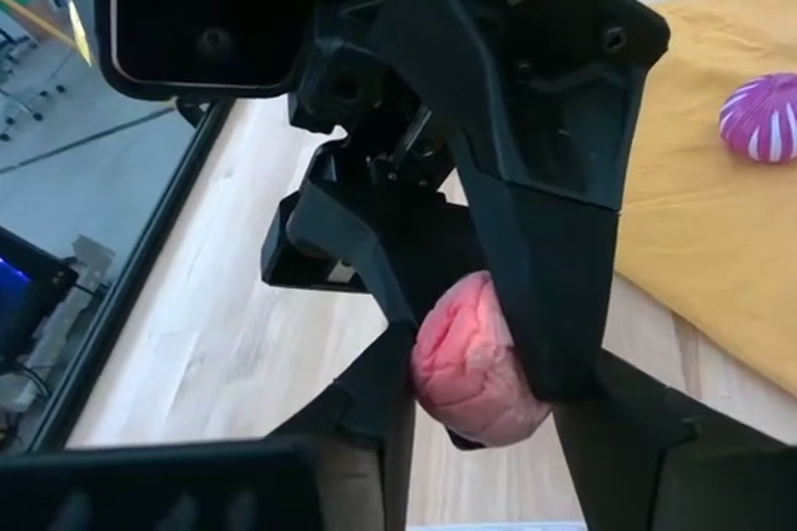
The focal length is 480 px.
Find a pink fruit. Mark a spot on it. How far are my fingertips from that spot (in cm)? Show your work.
Where the fingertips would meet: pixel (494, 351), depth ≈ 11.0 cm
Pink fruit: pixel (449, 374), depth ≈ 7.9 cm
Ahead = object depth - fingertip depth = 7.9 - 11.0 = -3.1 cm
Right of the fingertips ≈ -1.0 cm
Down from the fingertips ≈ -0.2 cm
Straight-line distance = sqrt(ahead^2 + right^2 + down^2) = sqrt((-3.1)^2 + (-1.0)^2 + (-0.2)^2) = 3.3 cm
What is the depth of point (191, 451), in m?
0.035
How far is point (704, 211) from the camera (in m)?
0.283
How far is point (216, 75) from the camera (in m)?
0.120
